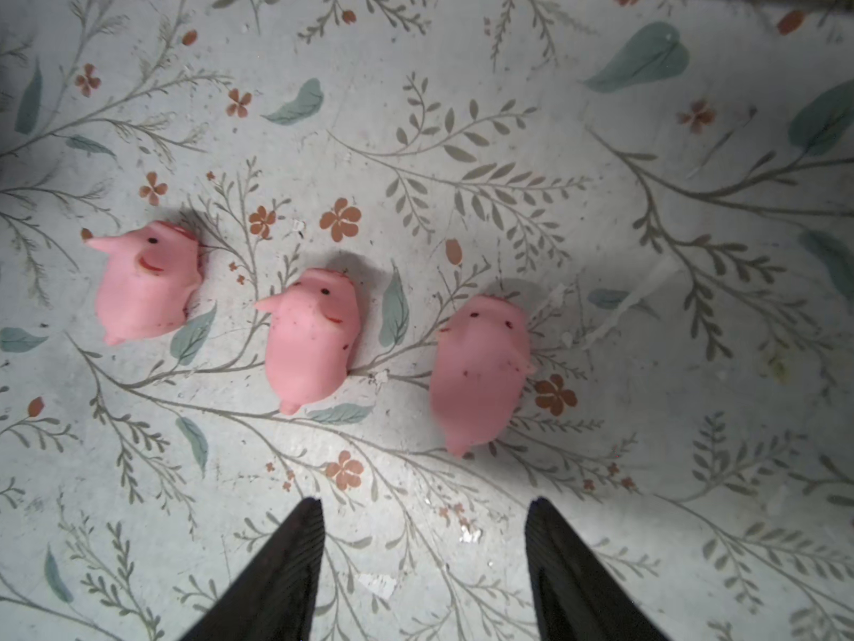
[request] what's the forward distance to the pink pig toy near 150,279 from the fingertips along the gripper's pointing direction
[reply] around 6.7 centimetres
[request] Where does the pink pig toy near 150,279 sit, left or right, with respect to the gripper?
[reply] left
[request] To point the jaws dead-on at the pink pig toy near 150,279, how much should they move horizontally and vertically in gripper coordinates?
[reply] left: 10.2 centimetres, then up: 3.7 centimetres
